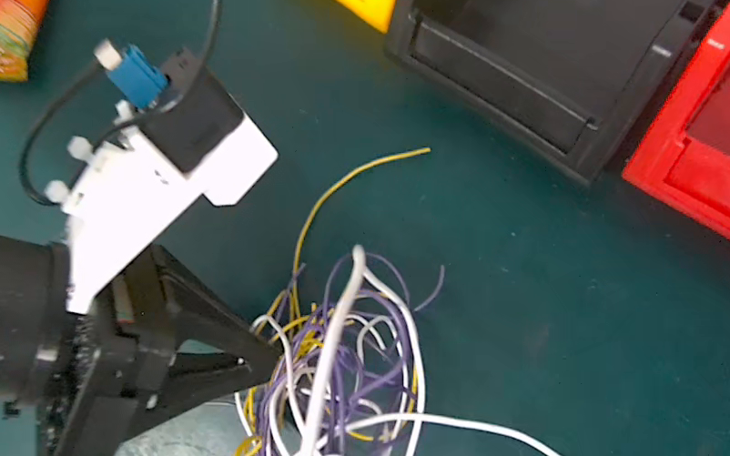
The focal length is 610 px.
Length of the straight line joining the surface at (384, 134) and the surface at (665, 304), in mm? about 156 millimeters
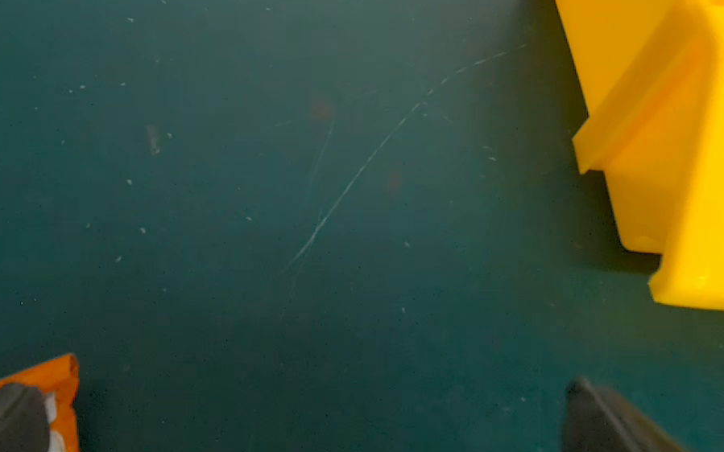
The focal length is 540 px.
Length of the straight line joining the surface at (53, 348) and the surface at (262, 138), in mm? about 89 millimeters
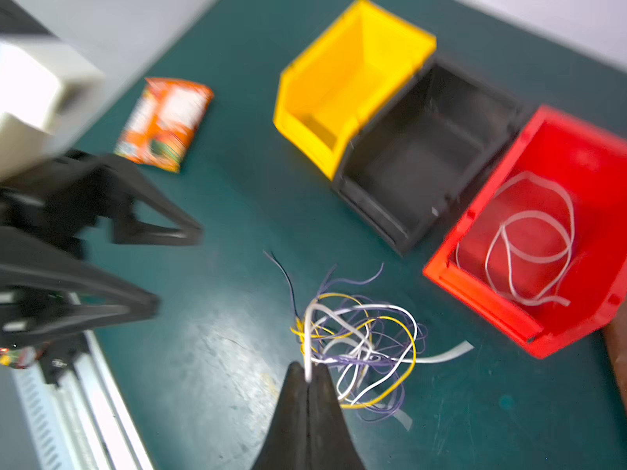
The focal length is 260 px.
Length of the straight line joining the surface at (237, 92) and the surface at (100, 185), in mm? about 358 millimeters
